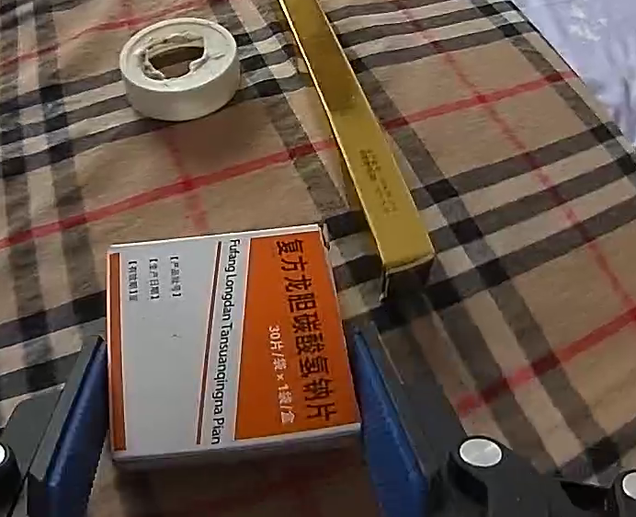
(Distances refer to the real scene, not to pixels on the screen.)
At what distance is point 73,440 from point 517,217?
0.130m

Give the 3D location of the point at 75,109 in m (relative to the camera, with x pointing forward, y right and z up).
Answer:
(0.172, -0.081, 0.049)

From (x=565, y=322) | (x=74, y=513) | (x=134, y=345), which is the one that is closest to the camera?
(x=74, y=513)

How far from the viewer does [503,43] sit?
0.199 m

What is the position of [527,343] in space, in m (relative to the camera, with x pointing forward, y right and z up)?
(0.139, 0.054, -0.023)

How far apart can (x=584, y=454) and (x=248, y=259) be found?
0.312ft

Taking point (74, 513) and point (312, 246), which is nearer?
point (74, 513)

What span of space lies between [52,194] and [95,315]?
0.143 ft

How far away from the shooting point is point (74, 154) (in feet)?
0.529

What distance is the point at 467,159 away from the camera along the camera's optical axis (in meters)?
0.168

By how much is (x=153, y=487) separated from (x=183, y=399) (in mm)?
28

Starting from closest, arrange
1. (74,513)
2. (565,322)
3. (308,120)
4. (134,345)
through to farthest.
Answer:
(74,513), (134,345), (565,322), (308,120)

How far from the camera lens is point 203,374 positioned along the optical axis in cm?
10.9

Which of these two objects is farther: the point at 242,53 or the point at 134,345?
the point at 242,53

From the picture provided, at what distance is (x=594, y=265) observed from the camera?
5.95 inches

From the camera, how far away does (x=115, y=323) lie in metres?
0.112

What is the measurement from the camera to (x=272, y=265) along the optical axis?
0.404 ft

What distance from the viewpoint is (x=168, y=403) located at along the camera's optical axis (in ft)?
0.346

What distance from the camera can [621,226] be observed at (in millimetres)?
159

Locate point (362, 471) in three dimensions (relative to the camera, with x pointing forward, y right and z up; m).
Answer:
(0.121, 0.011, -0.048)

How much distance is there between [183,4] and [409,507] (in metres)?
0.195

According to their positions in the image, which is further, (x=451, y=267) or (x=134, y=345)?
(x=451, y=267)

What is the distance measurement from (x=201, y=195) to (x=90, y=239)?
0.034 metres
